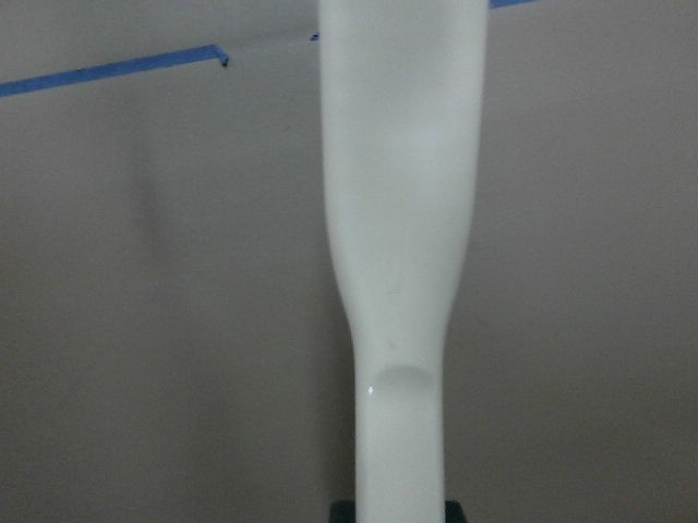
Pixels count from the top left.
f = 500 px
[request] does point column 378, row 208 exceed 0.3 meters in distance from the camera
(yes/no)
[reply] no
[request] Point column 140, row 258 from point column 378, row 208, distance? Reply in plain English.
[reply] The estimated distance from point column 378, row 208 to point column 140, row 258 is 0.275 meters.
[request] From this vantage point, how far off is point column 125, row 362? Reply in plain English.
[reply] As far as I can tell, point column 125, row 362 is 0.366 meters from the camera.
[request] Estimate how far from the lens point column 479, row 183 is. Reply in plain English.
[reply] The z-distance from the camera to point column 479, row 183 is 0.363 meters.
